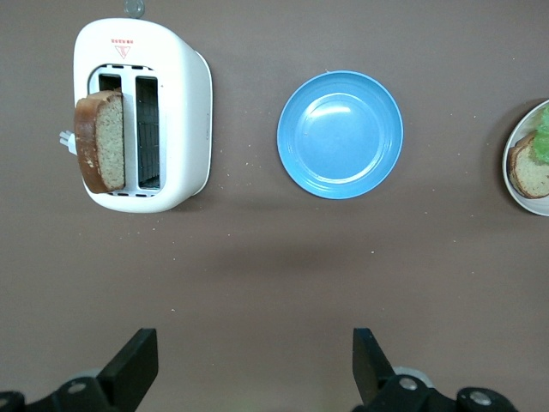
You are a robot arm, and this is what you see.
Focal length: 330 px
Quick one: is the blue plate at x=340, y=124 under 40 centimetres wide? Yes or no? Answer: Yes
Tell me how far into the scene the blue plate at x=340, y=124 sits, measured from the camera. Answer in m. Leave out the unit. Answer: 0.533
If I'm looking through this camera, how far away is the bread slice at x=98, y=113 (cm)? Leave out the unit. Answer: 32.2
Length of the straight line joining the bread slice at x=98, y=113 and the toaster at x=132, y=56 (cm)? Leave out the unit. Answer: 8.7
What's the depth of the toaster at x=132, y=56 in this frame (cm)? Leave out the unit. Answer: 36.4
